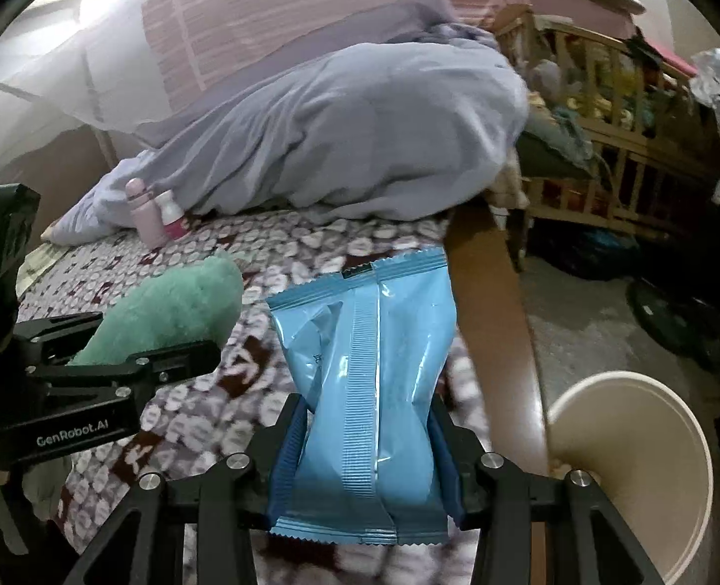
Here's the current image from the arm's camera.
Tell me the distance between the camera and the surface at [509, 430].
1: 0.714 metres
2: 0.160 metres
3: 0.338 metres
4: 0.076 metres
2
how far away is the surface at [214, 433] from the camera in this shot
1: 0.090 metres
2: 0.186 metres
2
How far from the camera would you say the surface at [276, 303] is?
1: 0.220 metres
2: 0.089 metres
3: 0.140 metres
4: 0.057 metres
3
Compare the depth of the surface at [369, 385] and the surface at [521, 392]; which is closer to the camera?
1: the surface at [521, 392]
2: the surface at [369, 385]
2
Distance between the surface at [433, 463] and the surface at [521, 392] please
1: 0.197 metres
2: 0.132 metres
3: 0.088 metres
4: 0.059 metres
2
